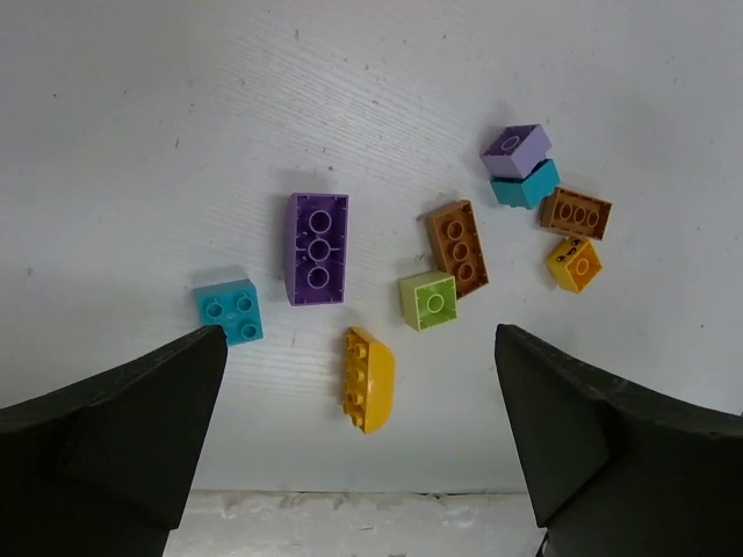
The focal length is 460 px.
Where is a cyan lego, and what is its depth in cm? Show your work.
Position in the image: (228, 304)
Endpoints: (223, 284), (235, 344)
Span in the image = √((235 − 223)² + (344 − 284)²) = 61 px
Actual span ≈ 3.4 cm
Distance from the camera = focal length × actual span / span in the image = 460 × 3.4 / 61 = 25.6 cm
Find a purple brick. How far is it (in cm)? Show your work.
Position in the image: (316, 215)
Endpoints: (313, 304), (317, 194)
Span in the image = √((317 − 313)² + (304 − 194)²) = 110 px
Actual span ≈ 6.4 cm
Distance from the camera = focal length × actual span / span in the image = 460 × 6.4 / 110 = 26.8 cm
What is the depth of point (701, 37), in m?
0.387
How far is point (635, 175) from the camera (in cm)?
39.1
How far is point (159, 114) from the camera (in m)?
0.226
